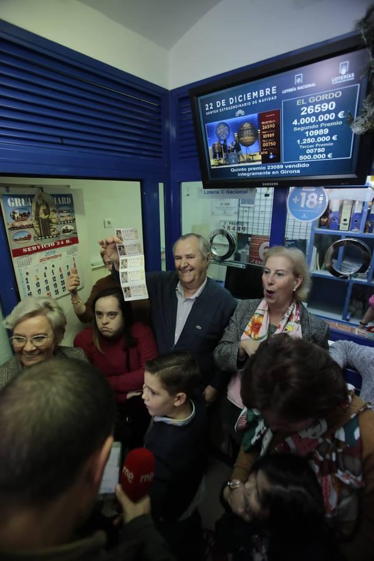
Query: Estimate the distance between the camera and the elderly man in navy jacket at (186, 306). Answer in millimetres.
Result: ~1335 millimeters.
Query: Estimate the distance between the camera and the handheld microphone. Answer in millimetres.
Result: ~751 millimeters.
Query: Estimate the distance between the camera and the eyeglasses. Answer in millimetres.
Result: ~1048 millimeters.
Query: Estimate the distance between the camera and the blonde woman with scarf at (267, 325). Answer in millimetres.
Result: ~1165 millimeters.
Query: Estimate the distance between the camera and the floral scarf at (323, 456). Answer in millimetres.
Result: ~813 millimeters.
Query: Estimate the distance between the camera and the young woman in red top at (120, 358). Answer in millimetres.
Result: ~1311 millimeters.
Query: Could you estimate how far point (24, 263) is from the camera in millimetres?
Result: ~1217 millimeters.
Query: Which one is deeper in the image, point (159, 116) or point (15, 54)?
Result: Point (159, 116).
